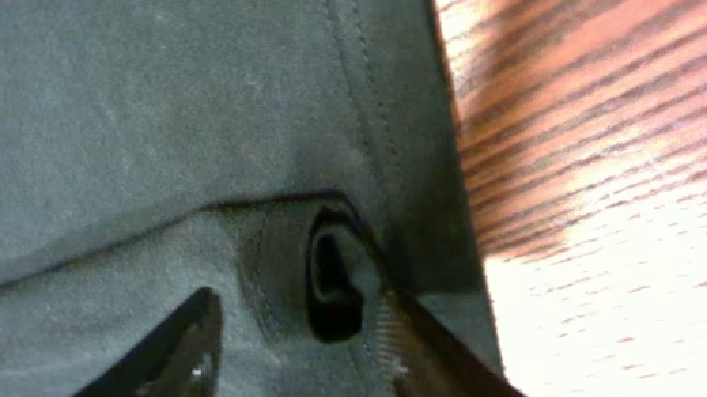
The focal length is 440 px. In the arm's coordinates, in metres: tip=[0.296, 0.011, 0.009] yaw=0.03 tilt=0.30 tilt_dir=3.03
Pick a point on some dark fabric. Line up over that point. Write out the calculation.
Dark fabric: pixel (154, 68)
Spot straight below the gripper: (313, 277)
Error right in the image ≈ -0.043 m
Error up in the image ≈ 0.046 m
Image right, in the arm's axes = (cos(yaw), sin(yaw)) = (cos(0.03), sin(0.03)) = (1.000, 0.030)
Image up, in the arm's axes = (-sin(yaw), cos(yaw)) = (-0.030, 1.000)
Move = error right · image right + error up · image up = -0.043 · (1.000, 0.030) + 0.046 · (-0.030, 1.000) = (-0.044, 0.045) m
New position = tip + move = (0.296, 0.011) + (-0.044, 0.045) = (0.252, 0.056) m
Length of the move = √((-0.044)² + 0.045²) = 0.063 m
Lined up before moving (within 0.02 m)? 0.063 ≥ 0.02, so no
